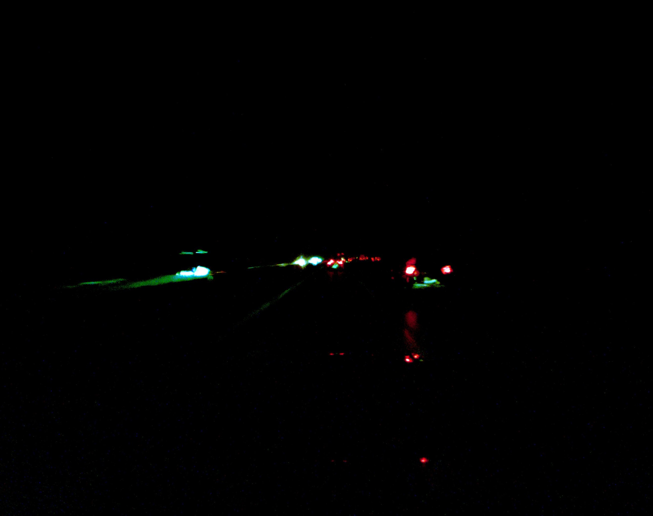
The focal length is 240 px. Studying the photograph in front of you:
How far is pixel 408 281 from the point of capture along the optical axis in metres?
8.50

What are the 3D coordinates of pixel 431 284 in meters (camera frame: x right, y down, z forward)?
(3.35, 0.92, 8.14)

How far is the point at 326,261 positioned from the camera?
2890cm

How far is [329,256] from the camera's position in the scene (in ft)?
94.6

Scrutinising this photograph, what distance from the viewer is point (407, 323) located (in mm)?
5835

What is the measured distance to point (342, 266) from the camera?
28.9 metres

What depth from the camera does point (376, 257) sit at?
72390 millimetres

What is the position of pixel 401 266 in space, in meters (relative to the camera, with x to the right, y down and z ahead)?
(3.07, 0.45, 10.71)

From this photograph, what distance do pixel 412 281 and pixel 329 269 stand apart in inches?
814

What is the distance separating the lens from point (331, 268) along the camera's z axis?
28913 millimetres

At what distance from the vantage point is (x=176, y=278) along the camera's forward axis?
8.22m

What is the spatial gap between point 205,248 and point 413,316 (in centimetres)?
3129

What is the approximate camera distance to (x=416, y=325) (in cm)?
572

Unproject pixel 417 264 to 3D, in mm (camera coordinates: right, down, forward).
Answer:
(3001, 264, 8443)
